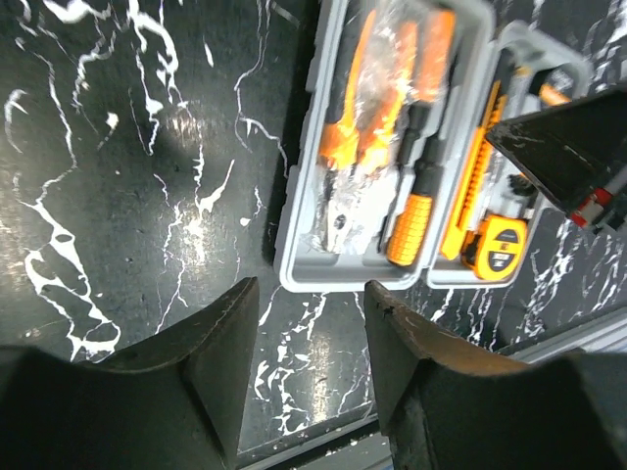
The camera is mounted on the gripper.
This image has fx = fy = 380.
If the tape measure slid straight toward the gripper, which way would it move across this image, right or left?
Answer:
left
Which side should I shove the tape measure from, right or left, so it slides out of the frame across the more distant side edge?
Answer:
right
